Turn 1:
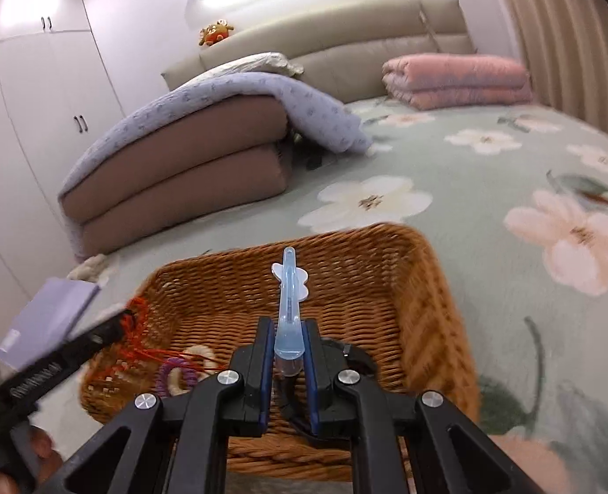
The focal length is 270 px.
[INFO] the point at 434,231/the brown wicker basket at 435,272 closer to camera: the brown wicker basket at 435,272
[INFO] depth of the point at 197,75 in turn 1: 1293 mm
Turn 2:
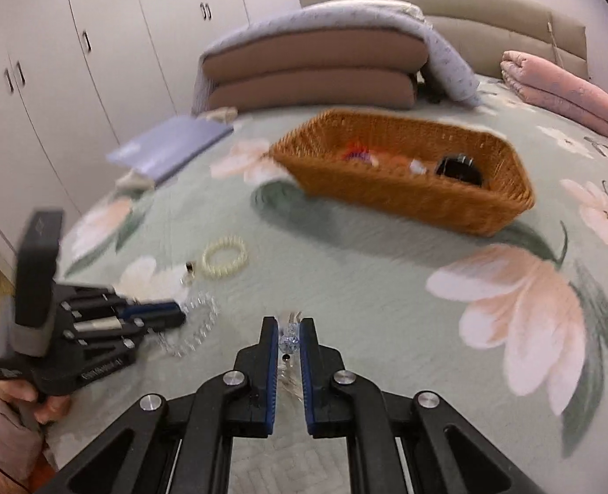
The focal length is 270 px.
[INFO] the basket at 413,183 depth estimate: 221 mm
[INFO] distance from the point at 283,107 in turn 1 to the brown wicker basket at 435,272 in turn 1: 437 mm
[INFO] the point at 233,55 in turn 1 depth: 1232 mm
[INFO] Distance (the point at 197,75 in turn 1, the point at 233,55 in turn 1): 252 mm
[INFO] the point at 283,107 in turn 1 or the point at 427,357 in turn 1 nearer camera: the point at 427,357 in turn 1
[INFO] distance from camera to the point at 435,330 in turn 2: 180 mm
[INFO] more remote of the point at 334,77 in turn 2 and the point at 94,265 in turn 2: the point at 334,77 in turn 2
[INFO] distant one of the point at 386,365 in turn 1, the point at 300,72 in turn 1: the point at 300,72 in turn 1
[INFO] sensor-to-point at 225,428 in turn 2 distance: 62 mm
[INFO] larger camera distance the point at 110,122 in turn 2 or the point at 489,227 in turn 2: the point at 110,122 in turn 2
